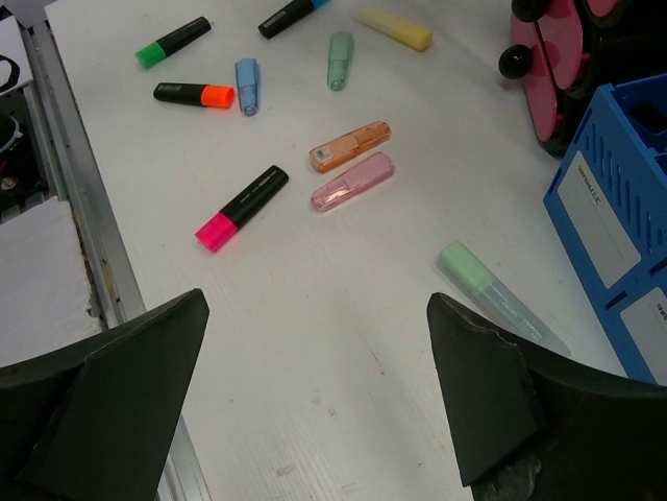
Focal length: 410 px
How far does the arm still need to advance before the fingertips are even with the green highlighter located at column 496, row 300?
89 millimetres
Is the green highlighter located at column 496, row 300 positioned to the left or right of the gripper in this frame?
right
